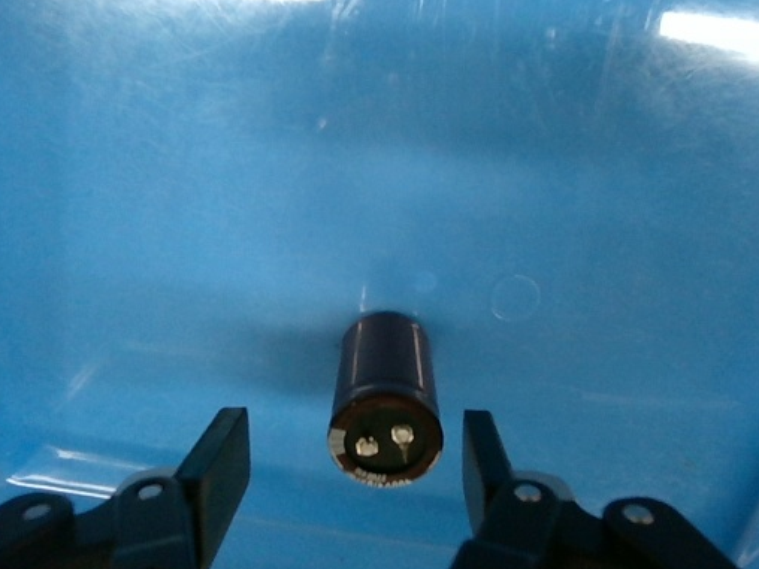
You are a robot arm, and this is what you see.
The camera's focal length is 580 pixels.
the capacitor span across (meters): 0.028
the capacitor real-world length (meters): 0.053
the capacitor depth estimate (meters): 0.147
